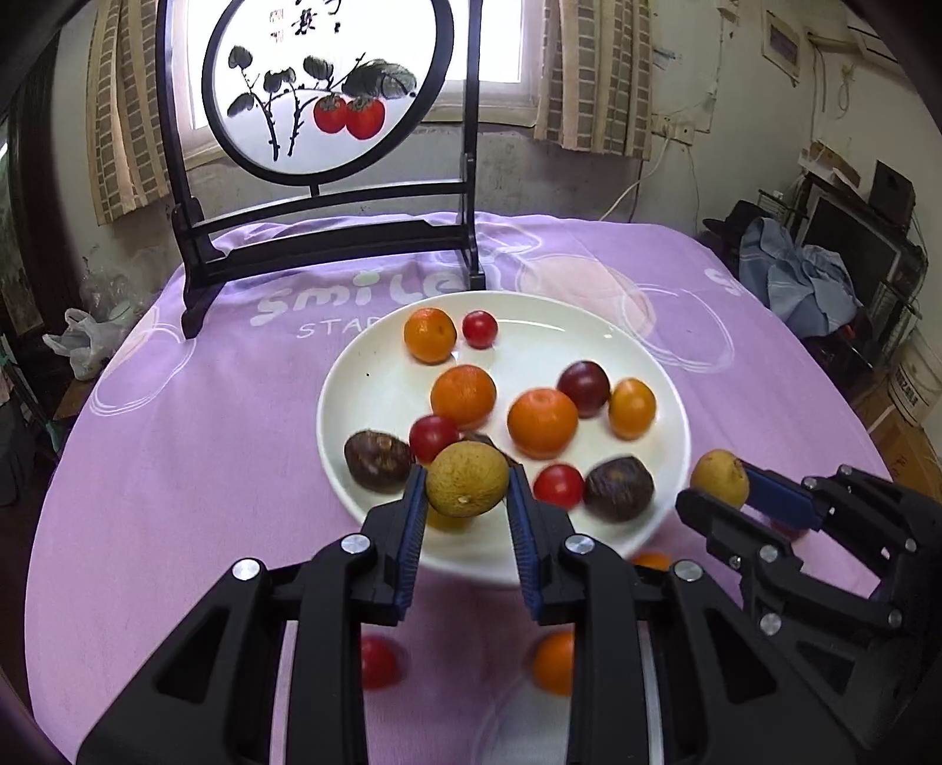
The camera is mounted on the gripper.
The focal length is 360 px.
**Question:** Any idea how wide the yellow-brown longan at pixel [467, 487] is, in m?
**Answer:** 0.027 m

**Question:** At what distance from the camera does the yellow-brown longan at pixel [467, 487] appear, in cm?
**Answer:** 10.9 cm

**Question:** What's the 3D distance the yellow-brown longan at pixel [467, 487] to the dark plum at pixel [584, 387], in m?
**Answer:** 0.157 m

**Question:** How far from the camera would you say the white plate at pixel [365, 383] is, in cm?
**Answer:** 26.9 cm

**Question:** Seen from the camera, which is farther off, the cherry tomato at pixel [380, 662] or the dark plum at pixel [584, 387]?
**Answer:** The dark plum

